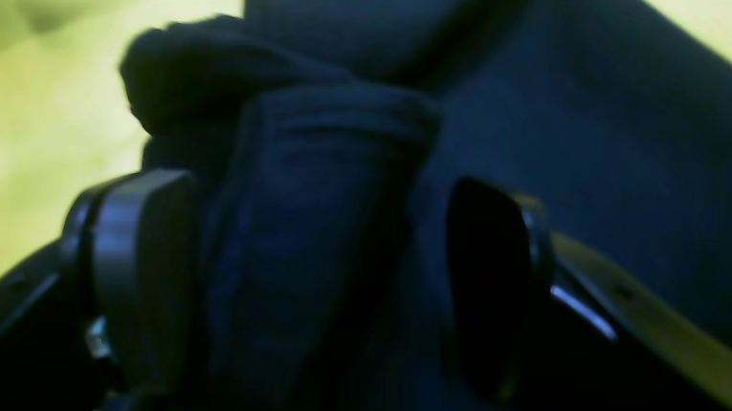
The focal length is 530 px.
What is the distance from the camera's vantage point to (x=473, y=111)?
0.646ft

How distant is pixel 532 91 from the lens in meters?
0.198

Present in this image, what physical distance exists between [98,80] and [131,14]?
4.0 centimetres

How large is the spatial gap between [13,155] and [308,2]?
160 millimetres

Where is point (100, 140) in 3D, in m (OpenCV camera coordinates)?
(-0.126, -0.031, 0.240)

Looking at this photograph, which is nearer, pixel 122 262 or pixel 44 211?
pixel 122 262

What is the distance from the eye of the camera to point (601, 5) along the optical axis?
0.657ft

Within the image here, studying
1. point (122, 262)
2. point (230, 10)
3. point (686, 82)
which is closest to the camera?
point (122, 262)

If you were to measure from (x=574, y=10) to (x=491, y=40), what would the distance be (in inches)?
1.20

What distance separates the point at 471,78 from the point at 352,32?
0.169ft

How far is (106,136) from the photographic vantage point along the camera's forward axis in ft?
0.788

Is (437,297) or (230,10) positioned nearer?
(437,297)

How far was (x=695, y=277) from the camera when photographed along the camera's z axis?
0.170 meters

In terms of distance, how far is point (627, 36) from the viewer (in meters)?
0.195

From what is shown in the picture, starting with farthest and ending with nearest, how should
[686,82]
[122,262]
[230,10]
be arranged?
[230,10]
[686,82]
[122,262]

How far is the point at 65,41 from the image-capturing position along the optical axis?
0.858ft

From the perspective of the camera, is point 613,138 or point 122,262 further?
point 613,138

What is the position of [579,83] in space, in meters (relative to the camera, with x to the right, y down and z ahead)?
(0.075, -0.043, 0.196)

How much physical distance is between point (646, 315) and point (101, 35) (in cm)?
27.5

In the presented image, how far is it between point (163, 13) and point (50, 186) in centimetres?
10.3

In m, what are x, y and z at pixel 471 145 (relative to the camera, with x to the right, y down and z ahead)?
(0.037, -0.021, 0.193)

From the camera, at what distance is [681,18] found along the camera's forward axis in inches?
9.33

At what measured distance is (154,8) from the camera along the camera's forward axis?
0.264m
